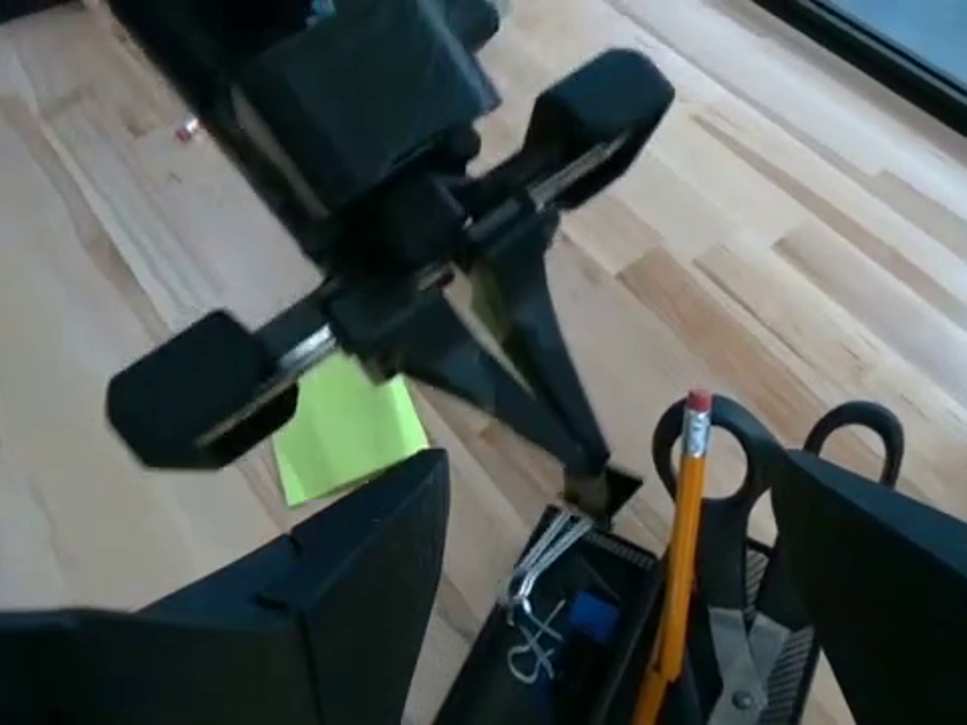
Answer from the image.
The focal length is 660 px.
- end effector to the pencil axial: 72 mm
- Image vertical correction to aim the gripper at the pencil: down
- gripper lateral delta to the pencil: right 26 mm
